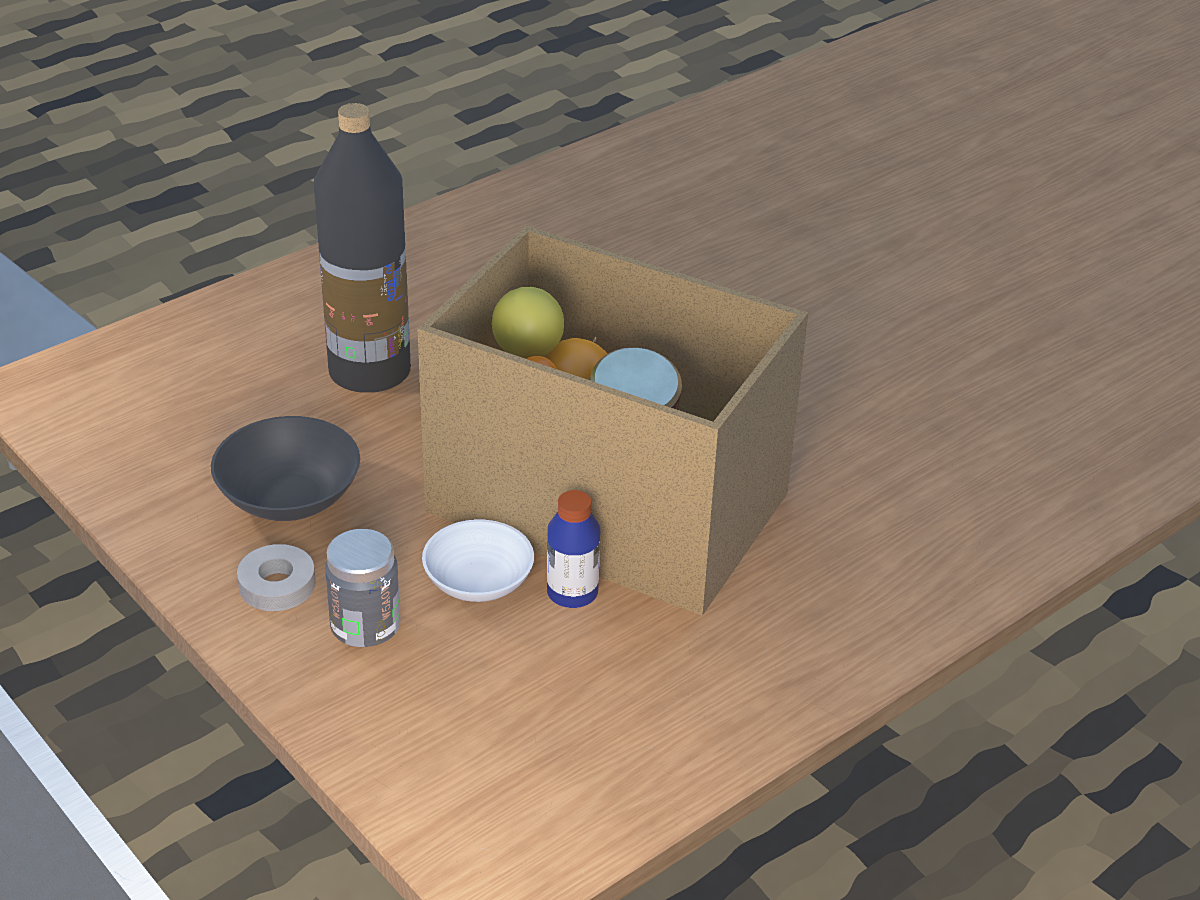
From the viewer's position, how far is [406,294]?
1.982 metres

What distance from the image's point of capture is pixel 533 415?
5.652 feet

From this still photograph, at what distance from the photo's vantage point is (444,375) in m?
1.748

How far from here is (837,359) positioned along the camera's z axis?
6.833 ft

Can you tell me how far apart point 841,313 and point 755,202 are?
24.6cm

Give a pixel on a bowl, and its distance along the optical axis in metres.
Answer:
(478,559), 1.812 metres

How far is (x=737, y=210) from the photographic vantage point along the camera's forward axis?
231.4 centimetres

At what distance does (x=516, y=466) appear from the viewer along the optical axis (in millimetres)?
1771

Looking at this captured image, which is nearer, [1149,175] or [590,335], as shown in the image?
[590,335]

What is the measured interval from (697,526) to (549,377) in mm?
187

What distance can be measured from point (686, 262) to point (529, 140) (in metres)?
2.137

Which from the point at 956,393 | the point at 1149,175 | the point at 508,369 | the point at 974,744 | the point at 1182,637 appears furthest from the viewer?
the point at 1182,637

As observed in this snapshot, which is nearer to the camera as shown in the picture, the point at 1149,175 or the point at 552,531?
the point at 552,531

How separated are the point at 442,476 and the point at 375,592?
0.186m

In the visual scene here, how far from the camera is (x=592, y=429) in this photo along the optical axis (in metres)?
1.697

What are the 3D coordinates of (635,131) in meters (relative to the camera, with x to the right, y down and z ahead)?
(0.046, -0.410, 2.456)

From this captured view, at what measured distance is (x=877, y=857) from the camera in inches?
107.85

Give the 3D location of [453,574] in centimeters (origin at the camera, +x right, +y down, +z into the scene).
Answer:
(-13.8, 11.7, 179.5)
